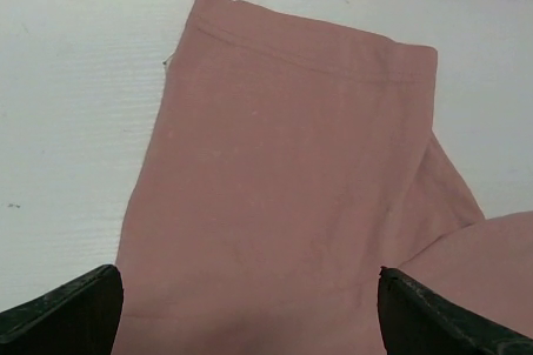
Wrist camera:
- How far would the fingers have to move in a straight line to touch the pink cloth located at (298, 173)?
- 5.0 in
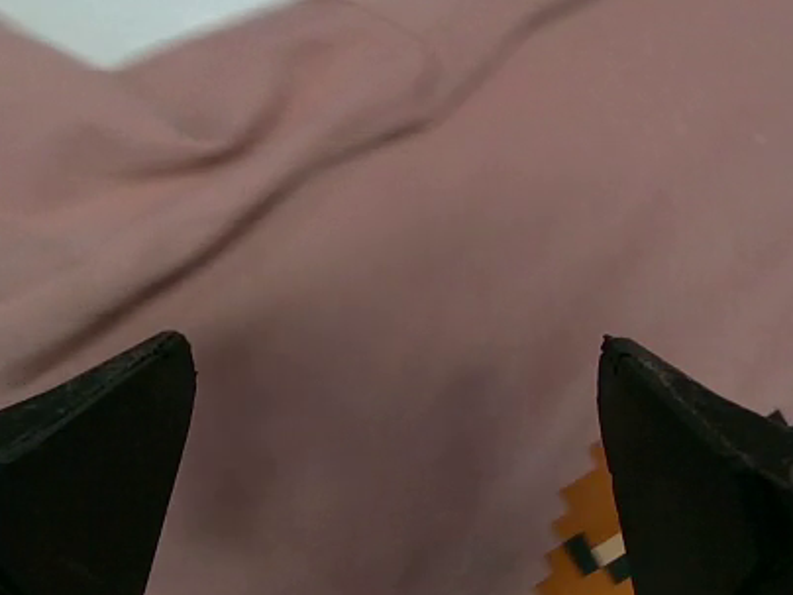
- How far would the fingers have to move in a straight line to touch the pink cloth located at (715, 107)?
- 5.5 in
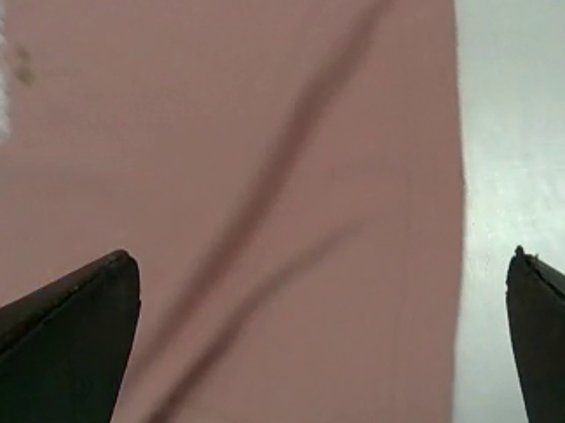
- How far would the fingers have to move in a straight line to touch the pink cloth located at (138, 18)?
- 12.0 in
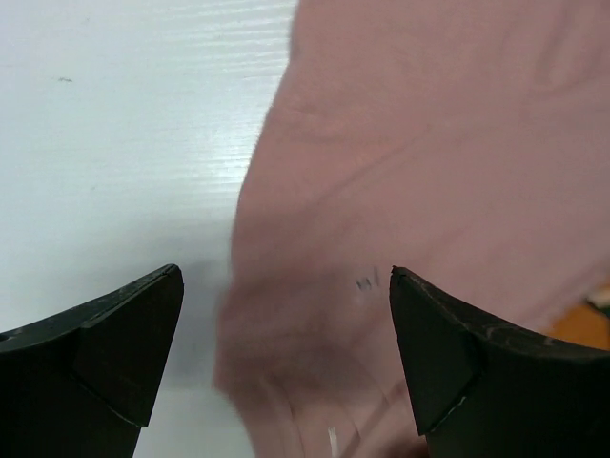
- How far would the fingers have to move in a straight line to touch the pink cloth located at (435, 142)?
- 4.5 in
